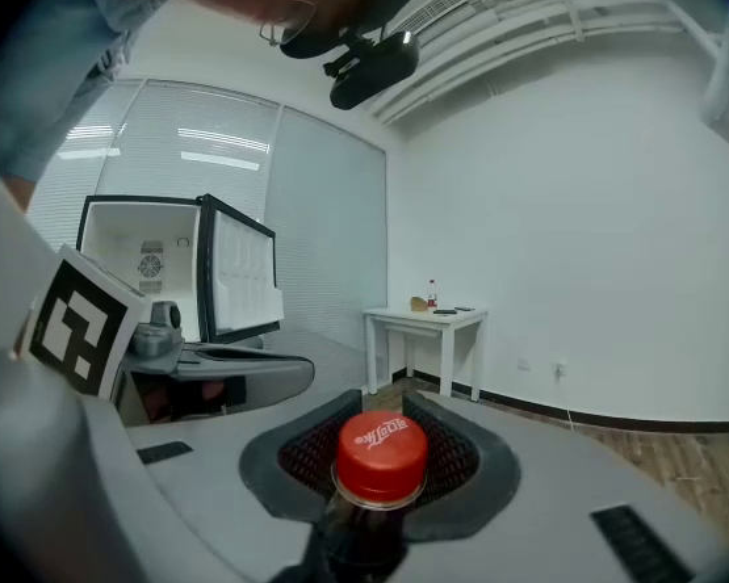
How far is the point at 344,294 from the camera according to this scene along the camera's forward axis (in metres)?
1.575

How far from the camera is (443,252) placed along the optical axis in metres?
1.638

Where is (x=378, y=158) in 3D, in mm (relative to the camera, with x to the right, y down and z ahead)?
(122, -1348, 1790)

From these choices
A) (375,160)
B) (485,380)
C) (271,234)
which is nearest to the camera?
(271,234)

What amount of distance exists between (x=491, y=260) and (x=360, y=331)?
1201mm

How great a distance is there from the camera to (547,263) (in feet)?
3.255

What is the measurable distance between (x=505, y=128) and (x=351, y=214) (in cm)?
147.8

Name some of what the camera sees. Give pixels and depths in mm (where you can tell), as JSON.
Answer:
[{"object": "small white table", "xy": [427, 315], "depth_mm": 1148}, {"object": "cap", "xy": [381, 457]}, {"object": "white fridge", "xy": [158, 272]}]

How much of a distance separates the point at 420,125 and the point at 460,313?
203.7 cm

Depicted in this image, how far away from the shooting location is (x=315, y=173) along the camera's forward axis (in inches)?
55.35

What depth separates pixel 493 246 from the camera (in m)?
1.294

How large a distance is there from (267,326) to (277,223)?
2.538 feet

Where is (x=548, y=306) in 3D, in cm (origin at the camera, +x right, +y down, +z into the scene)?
(120.6, 9.7, 99.3)

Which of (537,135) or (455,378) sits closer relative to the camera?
(537,135)

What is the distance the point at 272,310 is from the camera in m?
0.773

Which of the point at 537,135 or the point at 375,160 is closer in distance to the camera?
the point at 537,135

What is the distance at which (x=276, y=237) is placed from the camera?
1253 mm

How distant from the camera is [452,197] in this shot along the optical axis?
1.537 meters
